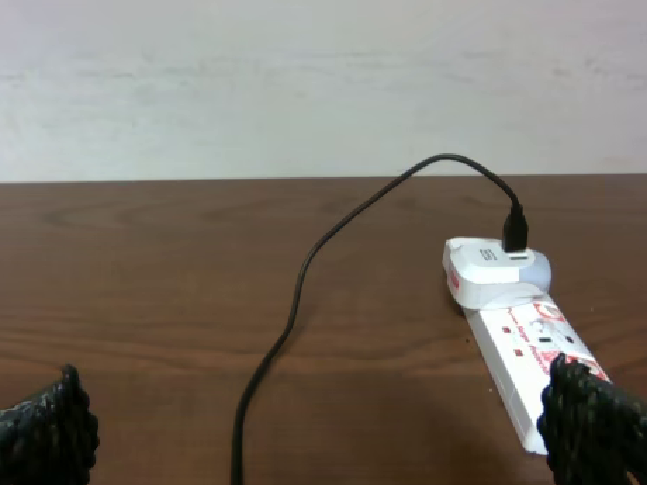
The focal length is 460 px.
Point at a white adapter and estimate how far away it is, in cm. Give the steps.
Position in the image: (498, 280)
Opposite edges: (481, 354), (563, 316)
Apparent span = sqrt((563 - 481)**2 + (354 - 316)**2) = 90 px
Physical span ~ 6.4 cm
Depth = focal length * physical span / apparent span = 460 * 6.4 / 90 = 32.7 cm
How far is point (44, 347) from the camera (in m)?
0.348
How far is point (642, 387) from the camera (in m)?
0.298
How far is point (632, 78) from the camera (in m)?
0.539
